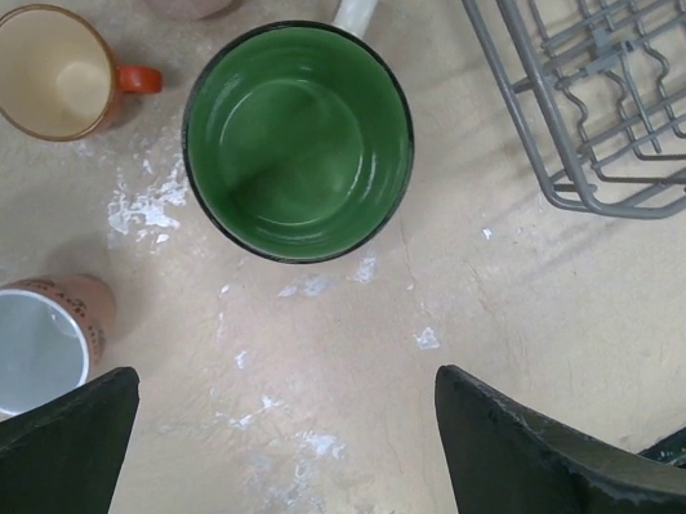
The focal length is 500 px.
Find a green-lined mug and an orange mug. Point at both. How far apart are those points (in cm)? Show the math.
Green-lined mug: pixel (299, 125), depth ≈ 31.1 cm
Orange mug: pixel (53, 76), depth ≈ 29.8 cm
Offset in the image plane ≈ 15.0 cm
Depth offset = 31.1 − 29.8 = 1.3 cm
Distance = √(offset in the image plane² + depth offset²) = √(15.0² + 1.3²) = 15.1 cm
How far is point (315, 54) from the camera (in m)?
0.232
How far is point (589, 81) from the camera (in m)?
0.323
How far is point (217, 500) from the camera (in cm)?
38.1
